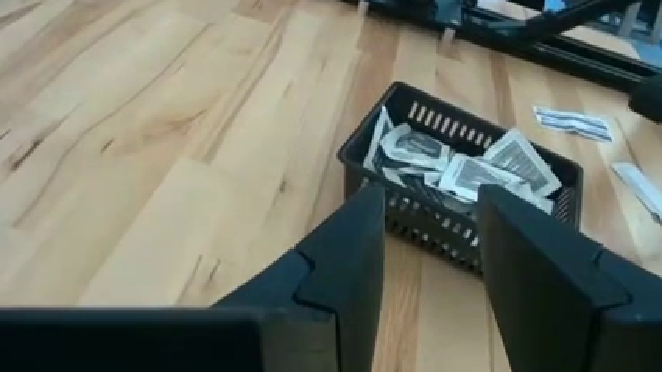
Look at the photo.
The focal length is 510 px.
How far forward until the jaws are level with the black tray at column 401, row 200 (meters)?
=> 0.188 meters from the fingertips.
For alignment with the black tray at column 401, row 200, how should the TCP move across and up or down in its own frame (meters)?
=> You'd move 0.003 meters left and 0.100 meters down.
